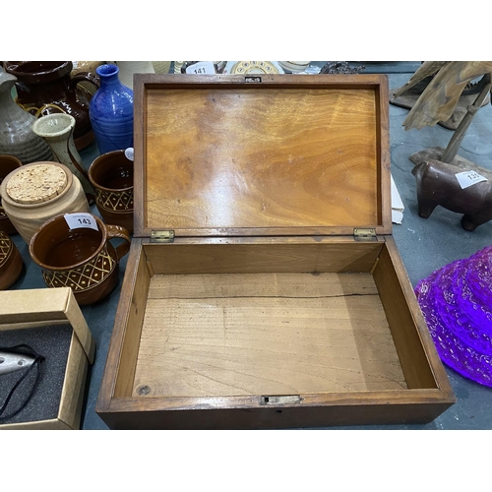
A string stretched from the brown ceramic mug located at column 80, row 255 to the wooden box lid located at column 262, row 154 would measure 25.1 cm.
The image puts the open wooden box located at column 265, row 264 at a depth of 66.1 cm.
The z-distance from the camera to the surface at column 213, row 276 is 67.1 cm.
